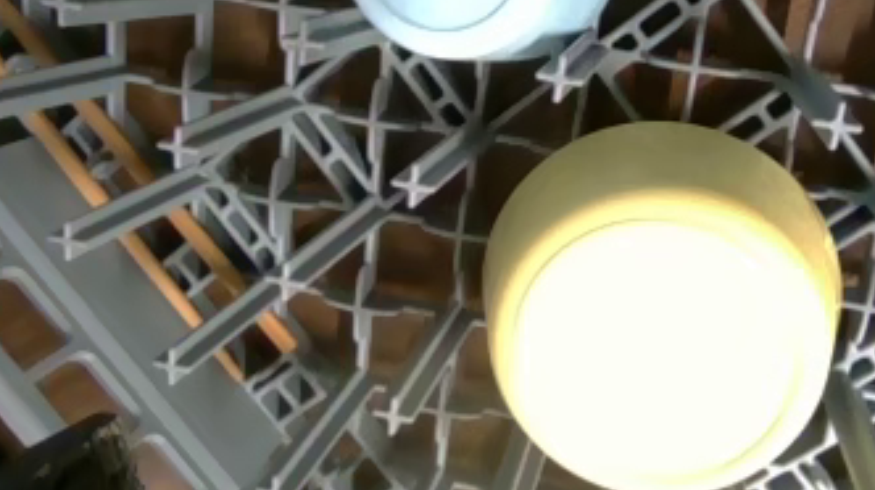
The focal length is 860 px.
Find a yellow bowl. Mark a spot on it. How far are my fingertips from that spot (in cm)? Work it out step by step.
Where the fingertips would meet: pixel (541, 464), depth: about 9.5 cm
Yellow bowl: pixel (665, 285), depth: about 23.9 cm
Ahead = object depth - fingertip depth = 23.9 - 9.5 = 14.4 cm
Right of the fingertips: about 3.4 cm
Down from the fingertips: about 0.3 cm
Straight-line distance = sqrt(ahead^2 + right^2 + down^2) = sqrt(14.4^2 + 3.4^2 + 0.3^2) = 14.8 cm
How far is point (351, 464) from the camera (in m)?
0.365
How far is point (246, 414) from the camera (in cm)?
35.5
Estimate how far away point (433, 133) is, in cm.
32.6
